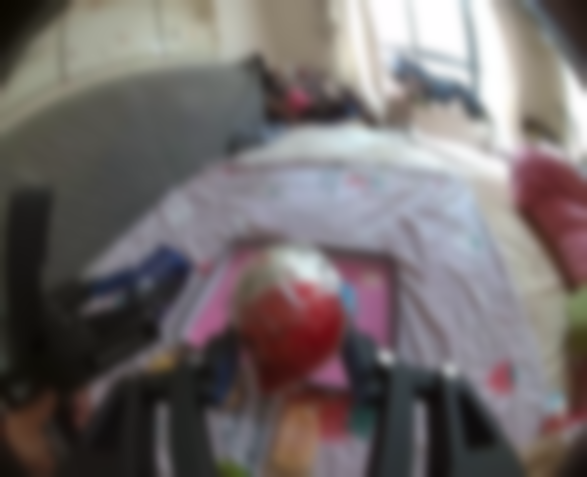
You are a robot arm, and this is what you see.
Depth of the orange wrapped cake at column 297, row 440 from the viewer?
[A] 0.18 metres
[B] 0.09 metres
[A]
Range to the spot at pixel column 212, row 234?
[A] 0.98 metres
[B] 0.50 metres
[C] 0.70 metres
[B]
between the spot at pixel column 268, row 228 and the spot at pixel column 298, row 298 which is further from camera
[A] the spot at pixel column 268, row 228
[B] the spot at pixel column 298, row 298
[A]
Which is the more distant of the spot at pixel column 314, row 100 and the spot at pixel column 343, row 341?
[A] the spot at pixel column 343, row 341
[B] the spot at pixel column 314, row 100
[B]
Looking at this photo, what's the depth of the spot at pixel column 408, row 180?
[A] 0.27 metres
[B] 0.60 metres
[B]
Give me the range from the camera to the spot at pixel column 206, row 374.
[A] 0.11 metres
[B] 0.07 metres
[B]
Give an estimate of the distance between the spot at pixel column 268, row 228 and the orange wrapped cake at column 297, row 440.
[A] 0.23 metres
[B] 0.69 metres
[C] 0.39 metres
[C]
